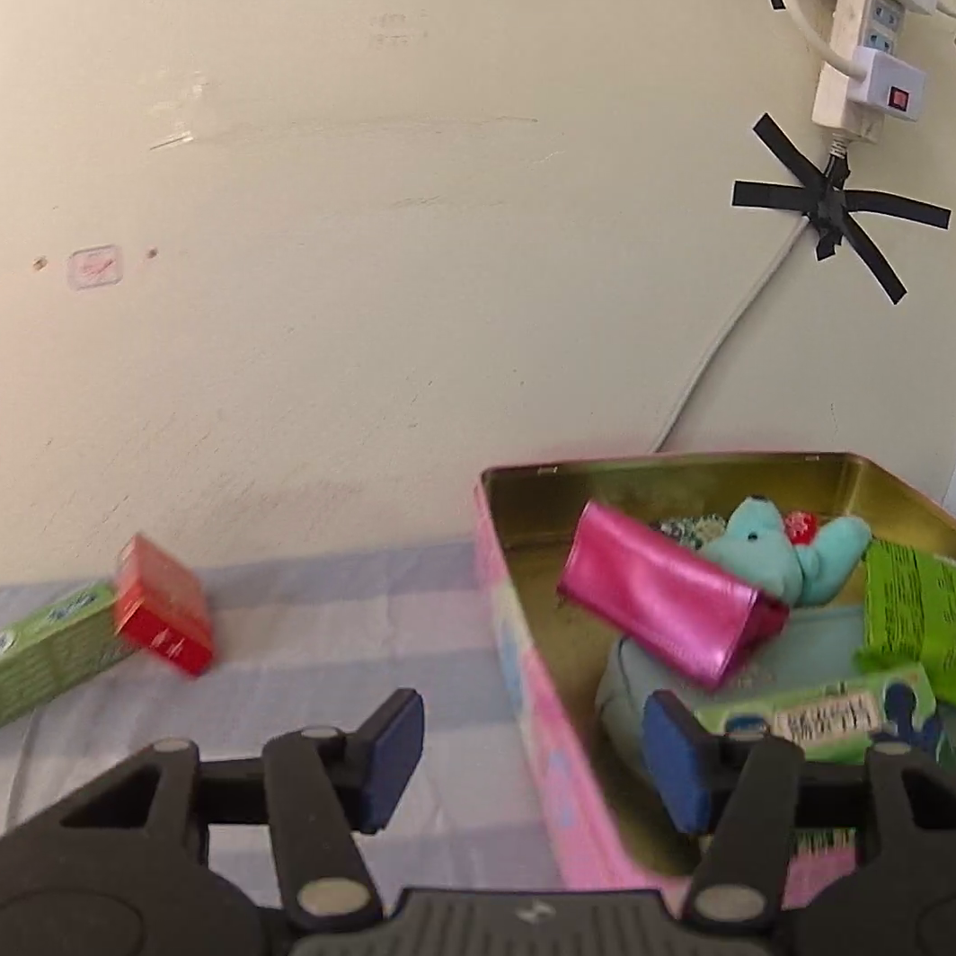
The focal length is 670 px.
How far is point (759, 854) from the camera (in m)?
0.068
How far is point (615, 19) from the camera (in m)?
0.317
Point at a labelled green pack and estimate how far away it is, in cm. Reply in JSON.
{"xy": [827, 717], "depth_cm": 24.8}
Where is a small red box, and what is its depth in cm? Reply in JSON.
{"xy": [163, 615], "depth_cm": 31.4}
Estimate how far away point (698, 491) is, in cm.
46.6
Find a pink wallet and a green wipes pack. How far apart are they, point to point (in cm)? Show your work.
Pink wallet: pixel (669, 614), depth ~ 29.8 cm
Green wipes pack: pixel (930, 632), depth ~ 29.1 cm
Offset across the image ~ 13.7 cm
Depth offset = 29.8 - 29.1 = 0.7 cm
Straight-line distance = sqrt(offset across the image**2 + depth offset**2) = sqrt(13.7**2 + 0.7**2) = 13.7 cm
